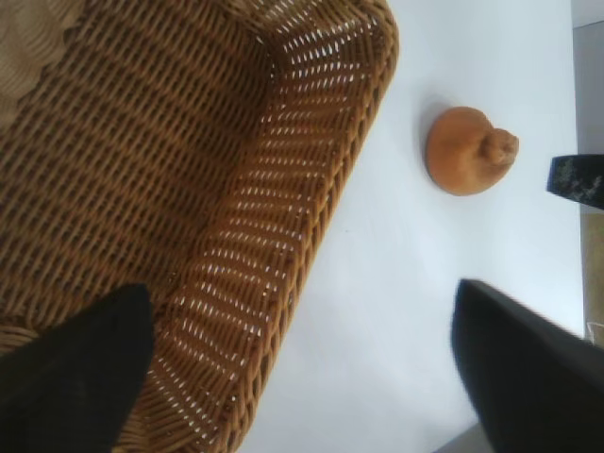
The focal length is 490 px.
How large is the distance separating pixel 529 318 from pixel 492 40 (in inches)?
19.40

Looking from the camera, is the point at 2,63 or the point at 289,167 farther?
the point at 289,167

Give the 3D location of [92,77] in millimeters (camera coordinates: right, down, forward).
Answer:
(-118, -74, 269)

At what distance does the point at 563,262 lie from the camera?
2.071ft

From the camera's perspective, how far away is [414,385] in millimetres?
460

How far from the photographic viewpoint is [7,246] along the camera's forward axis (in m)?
0.244

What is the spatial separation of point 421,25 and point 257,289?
312mm

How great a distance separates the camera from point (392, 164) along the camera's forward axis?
434mm

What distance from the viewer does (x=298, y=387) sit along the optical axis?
0.374m

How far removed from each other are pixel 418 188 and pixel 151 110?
261mm

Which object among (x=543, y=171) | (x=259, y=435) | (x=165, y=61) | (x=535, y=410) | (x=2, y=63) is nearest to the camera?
(x=535, y=410)

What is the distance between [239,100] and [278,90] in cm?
2.9

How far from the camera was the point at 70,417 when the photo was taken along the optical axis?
0.084 metres

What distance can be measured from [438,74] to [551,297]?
33.3cm

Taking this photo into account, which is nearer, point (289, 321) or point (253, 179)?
point (289, 321)

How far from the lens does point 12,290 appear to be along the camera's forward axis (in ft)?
0.805

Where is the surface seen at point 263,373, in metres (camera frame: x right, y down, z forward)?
(-0.022, 0.079, 0.241)

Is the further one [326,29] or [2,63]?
[326,29]

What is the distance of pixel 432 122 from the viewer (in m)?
0.466

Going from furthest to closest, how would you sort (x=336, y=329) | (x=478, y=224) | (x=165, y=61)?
1. (x=478, y=224)
2. (x=336, y=329)
3. (x=165, y=61)

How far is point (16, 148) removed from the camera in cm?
24.9

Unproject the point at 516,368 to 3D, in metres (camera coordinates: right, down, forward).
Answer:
(0.040, 0.030, 0.094)

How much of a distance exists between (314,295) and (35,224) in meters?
0.204
